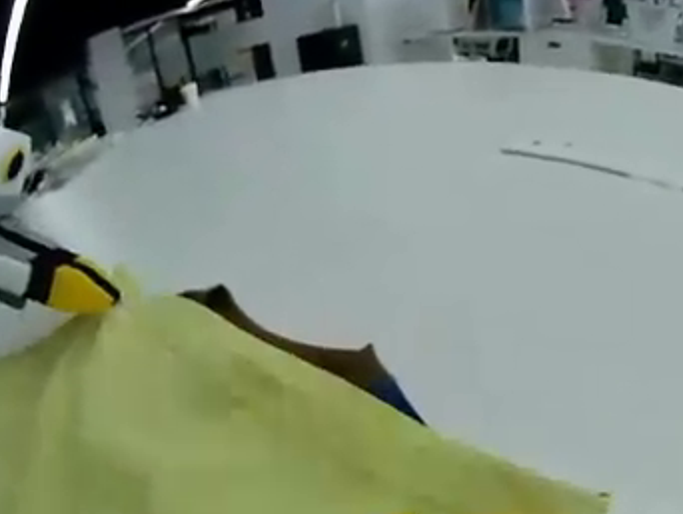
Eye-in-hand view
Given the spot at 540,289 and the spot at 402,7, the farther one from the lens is the spot at 402,7.
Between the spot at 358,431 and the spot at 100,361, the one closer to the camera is the spot at 358,431.
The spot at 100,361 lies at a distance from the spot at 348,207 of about two hundred sixteen millimetres.
